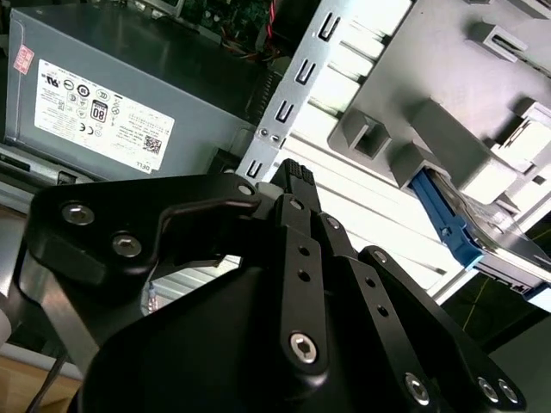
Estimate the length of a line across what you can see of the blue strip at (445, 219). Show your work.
True size: about 1.9 cm
Edge pixels: (434, 228), (454, 214)
Size in pixels = sqrt((454 - 434)^2 + (228 - 214)^2) = 24 px
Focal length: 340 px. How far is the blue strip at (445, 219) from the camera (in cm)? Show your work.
Depth = focal length * true size / size in pixels = 340 * 1.9 / 24 = 26.9 cm
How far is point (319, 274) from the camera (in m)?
0.089
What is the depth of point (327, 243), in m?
0.114
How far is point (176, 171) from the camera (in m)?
0.215
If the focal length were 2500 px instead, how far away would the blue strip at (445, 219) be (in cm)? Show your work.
Depth = focal length * true size / size in pixels = 2500 * 1.9 / 24 = 197.9 cm
